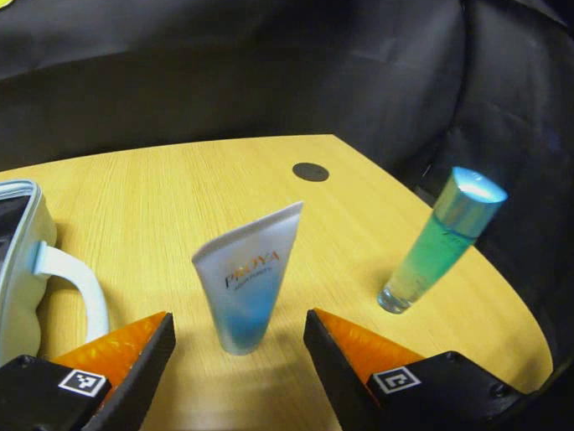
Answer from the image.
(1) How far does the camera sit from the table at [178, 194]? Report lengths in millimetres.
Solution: Roughly 296 mm.
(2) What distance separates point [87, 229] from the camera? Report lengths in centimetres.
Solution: Roughly 22.2 cm.
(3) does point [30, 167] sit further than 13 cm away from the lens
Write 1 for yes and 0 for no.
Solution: 1
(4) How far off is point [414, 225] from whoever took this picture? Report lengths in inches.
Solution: Roughly 12.6 in.
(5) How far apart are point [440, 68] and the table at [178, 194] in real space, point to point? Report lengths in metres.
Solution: roughly 0.631 m
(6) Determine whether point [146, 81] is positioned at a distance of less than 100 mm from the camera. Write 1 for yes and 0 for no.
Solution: 0
